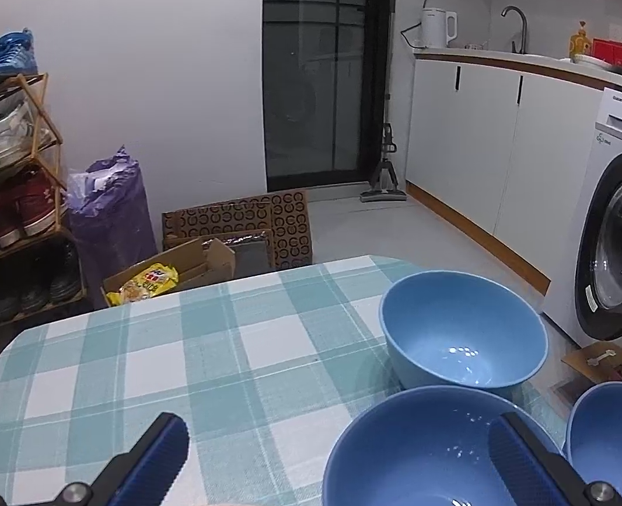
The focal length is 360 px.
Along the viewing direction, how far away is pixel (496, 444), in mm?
Approximately 88 mm
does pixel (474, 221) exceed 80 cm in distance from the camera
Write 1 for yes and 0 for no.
1
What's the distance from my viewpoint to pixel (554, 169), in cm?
Approximately 107.0 cm
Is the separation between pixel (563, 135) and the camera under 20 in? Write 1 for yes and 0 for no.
0
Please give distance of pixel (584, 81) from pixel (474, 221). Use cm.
Approximately 88.0 cm
